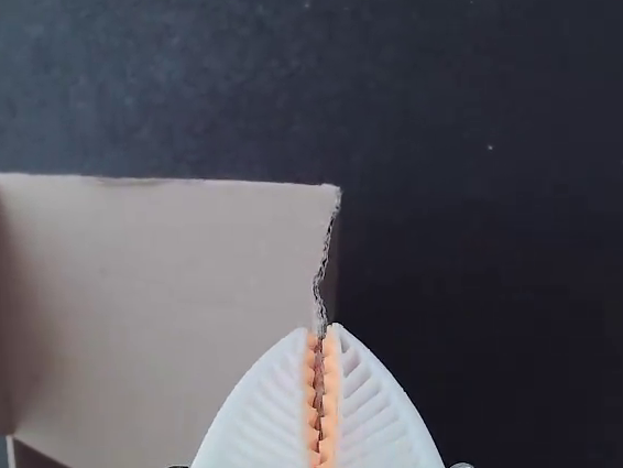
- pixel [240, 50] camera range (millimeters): 311
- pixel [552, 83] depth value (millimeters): 243
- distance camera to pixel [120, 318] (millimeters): 201
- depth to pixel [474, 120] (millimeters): 257
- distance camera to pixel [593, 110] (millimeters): 234
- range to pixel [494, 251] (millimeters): 250
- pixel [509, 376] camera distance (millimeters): 243
